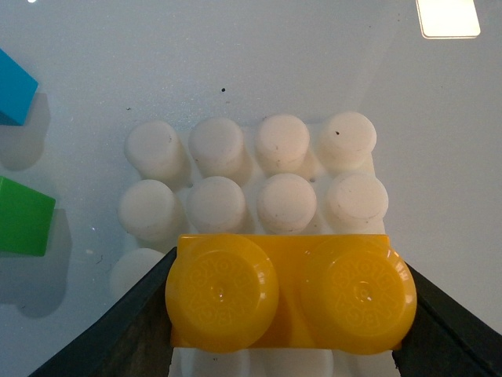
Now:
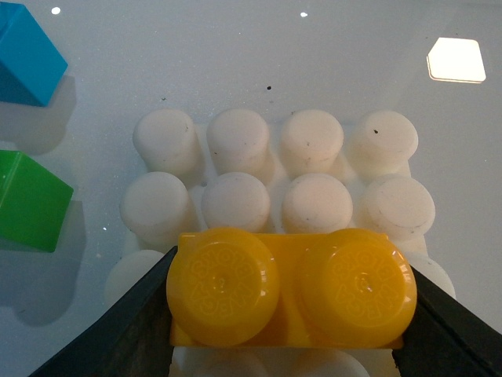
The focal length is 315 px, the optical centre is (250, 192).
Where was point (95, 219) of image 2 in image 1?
[77, 224]
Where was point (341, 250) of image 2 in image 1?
moved
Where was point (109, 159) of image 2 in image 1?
[85, 169]
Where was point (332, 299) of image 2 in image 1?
moved
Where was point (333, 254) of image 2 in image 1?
moved
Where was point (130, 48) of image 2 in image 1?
[95, 61]
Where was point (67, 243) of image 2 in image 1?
[55, 247]
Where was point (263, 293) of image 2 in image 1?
moved
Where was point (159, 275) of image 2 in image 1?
on the gripper
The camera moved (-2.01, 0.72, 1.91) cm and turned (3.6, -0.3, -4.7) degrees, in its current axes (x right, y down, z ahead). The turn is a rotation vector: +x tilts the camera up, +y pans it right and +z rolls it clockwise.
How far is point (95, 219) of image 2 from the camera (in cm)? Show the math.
In image 1: (77, 224)
Lens distortion: small
Without the rotation = (77, 224) rotated by (-3.6, 0.3, 4.7) degrees = (75, 230)
Disparity in x = 75 - 95 = -20 px
Pixels from centre = 75 - 250 = -175 px
Depth = (focal length * move right - pixels from centre * move ahead) / disparity = (315 * (-2.01) - (-175) * 1.91) / (-20) = (-633.15 - (-334.25)) / (-20) = -298.9 / (-20) = 14.9 cm
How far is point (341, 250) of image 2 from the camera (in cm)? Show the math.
In image 1: it moved, so can't triangulate
Depth: about 7.3 cm
